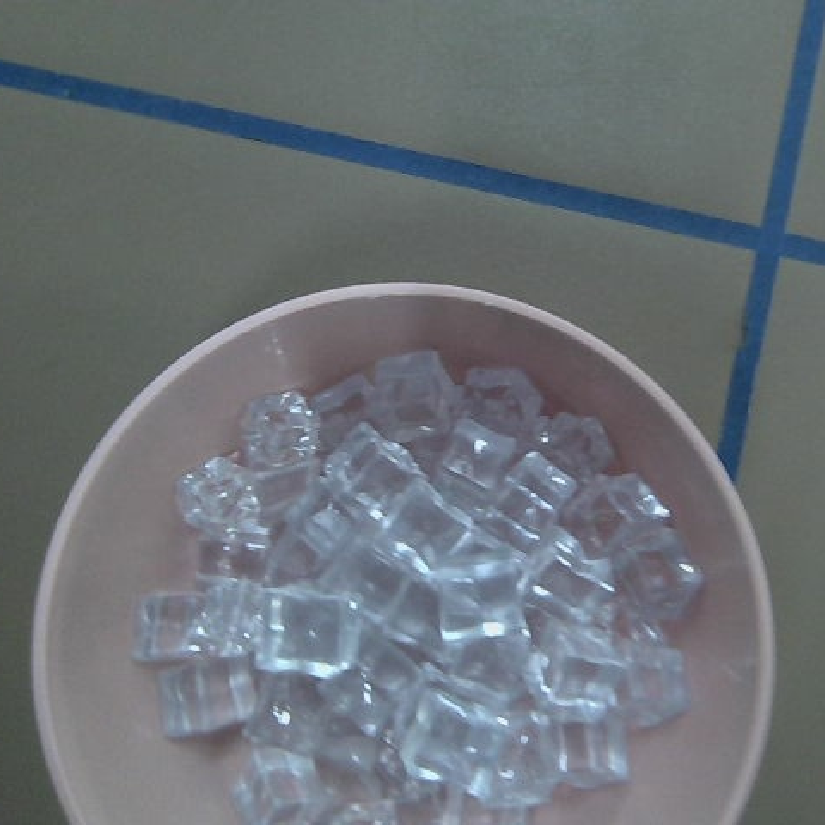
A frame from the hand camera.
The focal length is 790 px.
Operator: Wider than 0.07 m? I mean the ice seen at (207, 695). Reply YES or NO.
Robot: NO
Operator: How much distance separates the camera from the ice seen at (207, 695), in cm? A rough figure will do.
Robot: roughly 26 cm
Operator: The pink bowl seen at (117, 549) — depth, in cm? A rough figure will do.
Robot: roughly 24 cm
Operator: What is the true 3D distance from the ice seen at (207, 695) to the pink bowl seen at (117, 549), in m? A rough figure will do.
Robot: roughly 0.06 m
